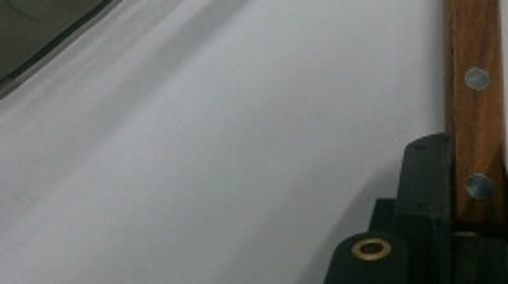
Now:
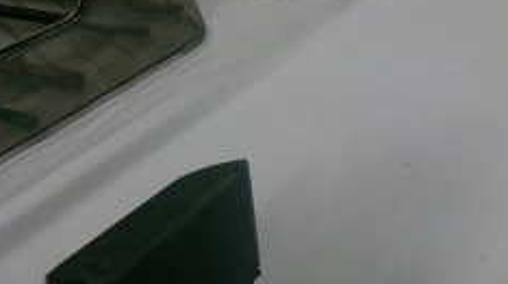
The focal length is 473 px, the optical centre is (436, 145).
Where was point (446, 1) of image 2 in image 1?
[293, 87]
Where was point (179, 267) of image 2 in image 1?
on the gripper
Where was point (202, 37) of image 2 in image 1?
out of view
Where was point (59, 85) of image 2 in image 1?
out of view
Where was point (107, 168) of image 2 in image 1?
out of view
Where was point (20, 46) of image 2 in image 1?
out of view
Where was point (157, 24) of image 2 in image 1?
out of view
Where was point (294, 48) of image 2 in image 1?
[10, 242]
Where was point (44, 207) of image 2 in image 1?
out of view
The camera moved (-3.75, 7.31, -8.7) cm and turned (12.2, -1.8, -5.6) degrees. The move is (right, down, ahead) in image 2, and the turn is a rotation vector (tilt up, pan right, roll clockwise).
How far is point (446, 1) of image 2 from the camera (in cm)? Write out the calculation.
Match in image 1: (293, 87)
Lens distortion: small
Without the rotation = (293, 87) rotated by (-12.2, 1.8, 5.6) degrees = (311, 175)
Disparity in y = 175 − 1 = 174 px
Pixels from centre = 175 − 145 = 30 px
Depth = (focal length × move down − pixels from centre × move ahead) ÷ disparity = (473 × 7.31 − 30 × (-8.7)) ÷ 174 = (3457.63 − (-261)) ÷ 174 = 3718.63 ÷ 174 = 21.4 cm
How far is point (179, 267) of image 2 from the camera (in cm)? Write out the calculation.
Match in image 1: it moves with the camera, so can't triangulate
Estimated depth ≈ 6.6 cm
